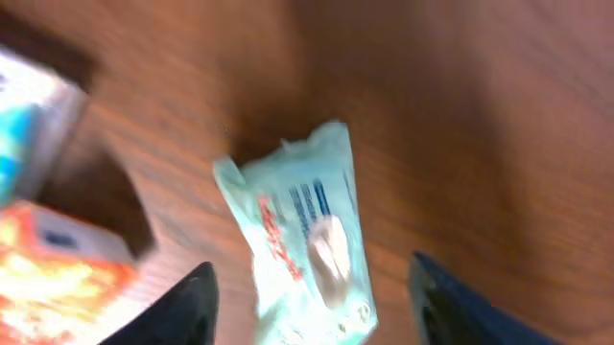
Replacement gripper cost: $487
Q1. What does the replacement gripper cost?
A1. $487

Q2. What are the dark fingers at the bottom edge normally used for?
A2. Gripping and picking things up

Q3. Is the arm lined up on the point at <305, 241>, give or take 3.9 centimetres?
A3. yes

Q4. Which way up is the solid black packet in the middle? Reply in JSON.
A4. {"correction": "The packet in the middle is pale blue-green, not solid black."}

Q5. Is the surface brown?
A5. Yes, the surface is brown.

